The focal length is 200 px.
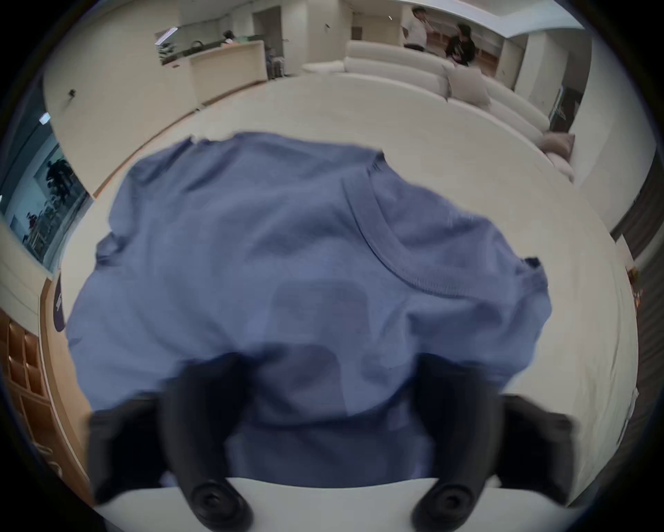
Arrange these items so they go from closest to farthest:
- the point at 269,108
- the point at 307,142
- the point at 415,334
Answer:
1. the point at 415,334
2. the point at 307,142
3. the point at 269,108

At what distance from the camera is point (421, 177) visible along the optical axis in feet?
0.524

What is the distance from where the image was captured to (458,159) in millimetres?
188

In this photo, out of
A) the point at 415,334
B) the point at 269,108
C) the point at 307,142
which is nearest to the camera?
the point at 415,334

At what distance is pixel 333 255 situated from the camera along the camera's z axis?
0.538 ft

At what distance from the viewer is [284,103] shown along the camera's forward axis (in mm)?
282

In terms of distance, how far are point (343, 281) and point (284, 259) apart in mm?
54

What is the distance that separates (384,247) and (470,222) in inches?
3.87

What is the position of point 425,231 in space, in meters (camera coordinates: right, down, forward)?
(0.084, -0.032, 0.164)

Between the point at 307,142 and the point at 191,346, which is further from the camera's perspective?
the point at 307,142

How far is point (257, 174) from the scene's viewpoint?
7.59 inches

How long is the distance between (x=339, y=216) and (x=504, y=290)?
169mm

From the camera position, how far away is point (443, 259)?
0.156 meters

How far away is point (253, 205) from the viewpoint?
0.579ft

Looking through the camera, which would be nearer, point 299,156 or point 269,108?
point 299,156

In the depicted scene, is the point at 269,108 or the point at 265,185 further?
the point at 269,108

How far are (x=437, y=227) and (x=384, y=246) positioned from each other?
58 mm

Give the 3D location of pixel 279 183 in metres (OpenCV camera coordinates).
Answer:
(-0.054, -0.085, 0.186)

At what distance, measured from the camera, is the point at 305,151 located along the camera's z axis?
19.6cm

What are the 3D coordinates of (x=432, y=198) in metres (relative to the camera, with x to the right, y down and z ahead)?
(0.098, -0.067, 0.170)

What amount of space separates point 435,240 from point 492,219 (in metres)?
0.062

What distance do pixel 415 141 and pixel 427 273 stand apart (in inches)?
6.72

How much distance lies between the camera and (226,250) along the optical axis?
16.9cm
